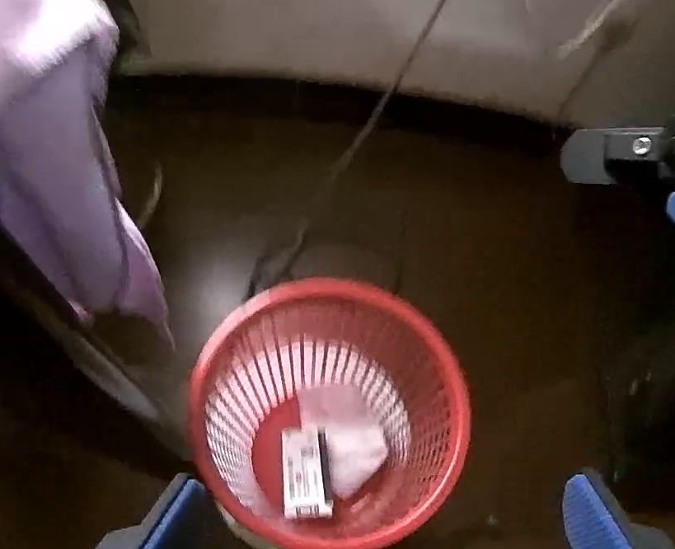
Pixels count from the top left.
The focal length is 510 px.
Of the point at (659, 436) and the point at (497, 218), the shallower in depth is the point at (659, 436).
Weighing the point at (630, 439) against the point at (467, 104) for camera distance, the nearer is the point at (630, 439).
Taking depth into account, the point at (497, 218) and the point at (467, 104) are 253 millimeters apart.
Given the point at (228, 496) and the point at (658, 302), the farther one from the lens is the point at (658, 302).
